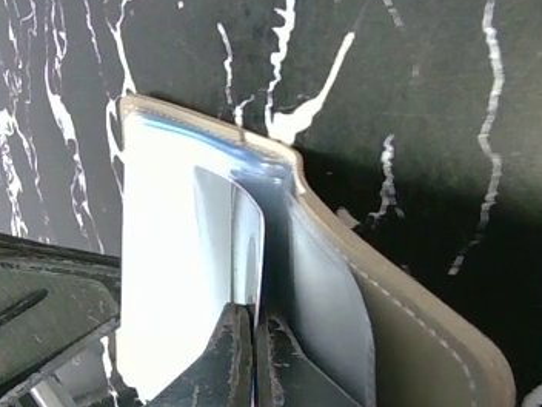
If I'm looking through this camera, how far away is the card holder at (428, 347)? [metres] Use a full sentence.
The camera sees the card holder at (428, 347) at a depth of 0.107 metres.
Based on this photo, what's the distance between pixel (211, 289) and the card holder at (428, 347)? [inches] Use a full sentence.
A string stretched from pixel (211, 289) to the card holder at (428, 347) would measure 3.1 inches.
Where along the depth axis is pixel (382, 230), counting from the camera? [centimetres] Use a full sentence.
Along the camera's viewing axis, pixel (382, 230) is 12.6 centimetres out.
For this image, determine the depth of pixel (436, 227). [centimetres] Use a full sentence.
Along the camera's viewing axis, pixel (436, 227) is 11.5 centimetres out.
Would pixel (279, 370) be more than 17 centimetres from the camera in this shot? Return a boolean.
false
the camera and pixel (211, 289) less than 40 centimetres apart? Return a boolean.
true
